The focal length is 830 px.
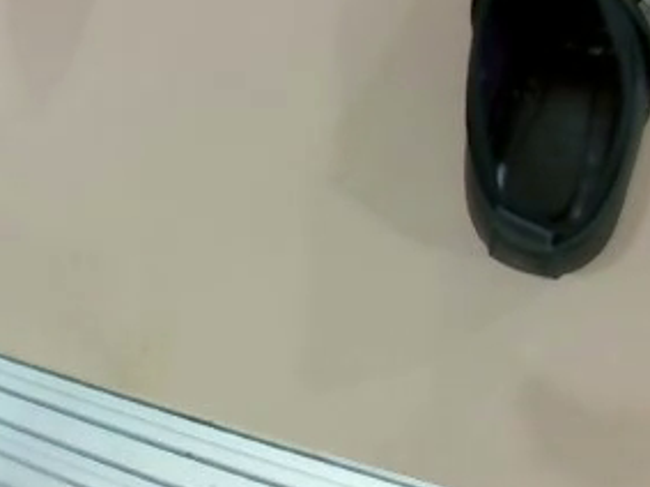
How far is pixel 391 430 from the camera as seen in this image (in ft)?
1.420

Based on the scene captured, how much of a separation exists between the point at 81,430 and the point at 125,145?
29.5 centimetres

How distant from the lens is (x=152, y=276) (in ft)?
1.590

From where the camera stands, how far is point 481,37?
33.4 cm

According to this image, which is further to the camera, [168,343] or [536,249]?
[168,343]

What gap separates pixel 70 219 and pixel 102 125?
0.063m

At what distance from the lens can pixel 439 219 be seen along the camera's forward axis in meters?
0.425

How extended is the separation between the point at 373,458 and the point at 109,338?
0.179m

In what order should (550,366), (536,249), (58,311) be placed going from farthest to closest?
(58,311)
(550,366)
(536,249)

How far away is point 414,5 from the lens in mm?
429

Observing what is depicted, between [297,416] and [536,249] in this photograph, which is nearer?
[536,249]

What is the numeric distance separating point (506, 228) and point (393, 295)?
114 mm

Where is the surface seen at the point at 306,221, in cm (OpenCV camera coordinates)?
(-1.0, -1.2, 45.1)

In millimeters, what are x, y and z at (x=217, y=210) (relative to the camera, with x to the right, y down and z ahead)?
(-60, -19, 470)

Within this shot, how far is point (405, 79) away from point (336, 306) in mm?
125

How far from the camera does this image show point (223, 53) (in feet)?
1.536

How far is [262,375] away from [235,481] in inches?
7.64

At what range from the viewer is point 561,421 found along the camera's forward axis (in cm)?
40.1

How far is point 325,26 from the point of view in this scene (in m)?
0.446

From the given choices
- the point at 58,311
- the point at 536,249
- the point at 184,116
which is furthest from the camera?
the point at 58,311

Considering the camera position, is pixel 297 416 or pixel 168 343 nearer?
pixel 297 416

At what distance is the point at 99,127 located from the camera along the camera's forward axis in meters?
0.499

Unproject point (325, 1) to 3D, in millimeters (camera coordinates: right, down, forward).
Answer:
(2, -133, 446)
